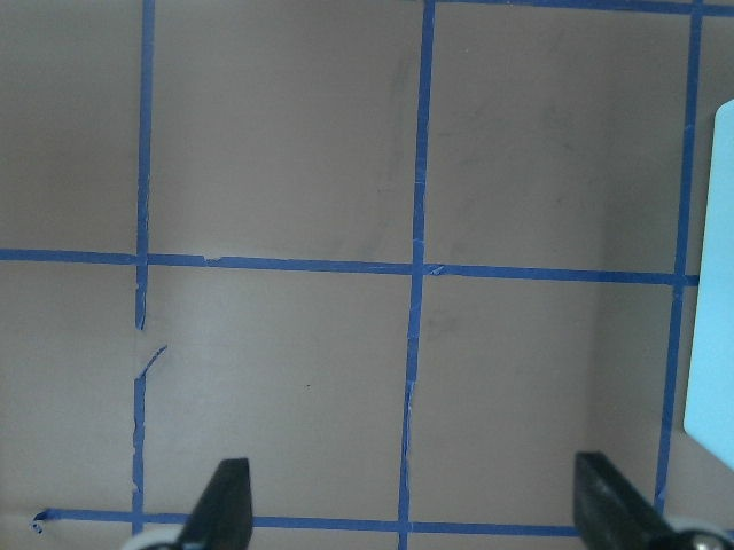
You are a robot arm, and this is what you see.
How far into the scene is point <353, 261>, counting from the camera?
~0.477 m
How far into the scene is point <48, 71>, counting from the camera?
~0.462 m
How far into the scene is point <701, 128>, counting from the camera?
~0.472 m
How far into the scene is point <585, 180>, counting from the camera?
~0.474 m
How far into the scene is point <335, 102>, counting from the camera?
~0.467 m
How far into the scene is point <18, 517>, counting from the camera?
~0.490 m
